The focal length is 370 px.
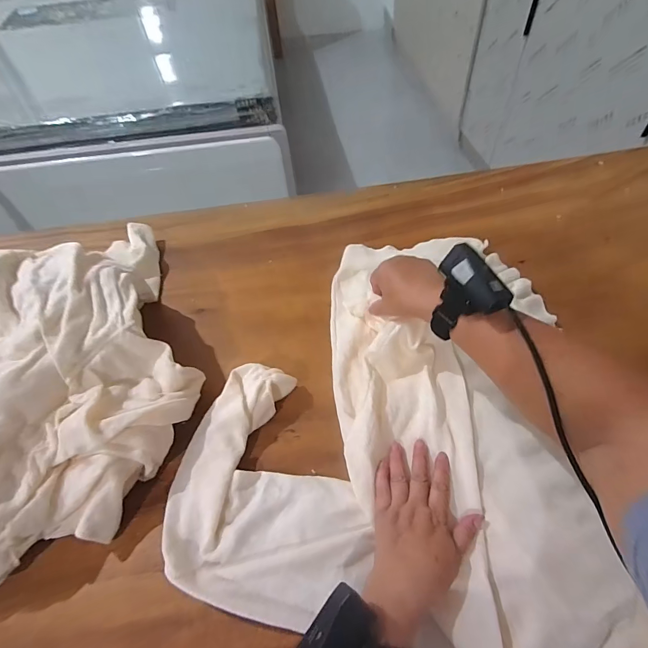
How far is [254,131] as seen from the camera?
1402 millimetres

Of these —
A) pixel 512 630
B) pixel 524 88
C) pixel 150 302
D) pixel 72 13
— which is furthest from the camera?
pixel 72 13

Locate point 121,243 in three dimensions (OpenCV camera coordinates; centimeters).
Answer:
(-33.6, -12.6, 67.0)

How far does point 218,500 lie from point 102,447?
0.124 m

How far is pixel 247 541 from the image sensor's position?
361 mm

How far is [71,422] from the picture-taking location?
1.223 feet

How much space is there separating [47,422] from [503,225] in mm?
695

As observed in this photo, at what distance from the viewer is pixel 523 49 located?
132.6 centimetres

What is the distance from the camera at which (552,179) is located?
683mm

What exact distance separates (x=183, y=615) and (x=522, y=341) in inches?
15.68

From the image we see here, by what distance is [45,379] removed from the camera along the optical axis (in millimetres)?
388

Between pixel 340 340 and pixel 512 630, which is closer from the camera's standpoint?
pixel 512 630

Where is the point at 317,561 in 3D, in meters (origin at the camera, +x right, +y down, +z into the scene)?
(-0.006, 0.236, 0.342)

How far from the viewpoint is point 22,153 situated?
4.444 feet

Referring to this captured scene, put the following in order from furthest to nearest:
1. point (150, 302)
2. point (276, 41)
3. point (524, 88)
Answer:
point (276, 41) > point (524, 88) > point (150, 302)

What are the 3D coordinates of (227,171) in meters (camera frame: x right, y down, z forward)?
(-0.338, -0.529, 1.442)

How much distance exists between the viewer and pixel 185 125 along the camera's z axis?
137.6 cm

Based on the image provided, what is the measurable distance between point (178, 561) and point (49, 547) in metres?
0.139

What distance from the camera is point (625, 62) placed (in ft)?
3.115

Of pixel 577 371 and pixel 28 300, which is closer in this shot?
pixel 577 371

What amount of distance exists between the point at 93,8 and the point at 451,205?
86.52 inches

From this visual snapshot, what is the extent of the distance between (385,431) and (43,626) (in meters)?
0.377

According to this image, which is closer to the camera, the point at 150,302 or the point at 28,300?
the point at 28,300
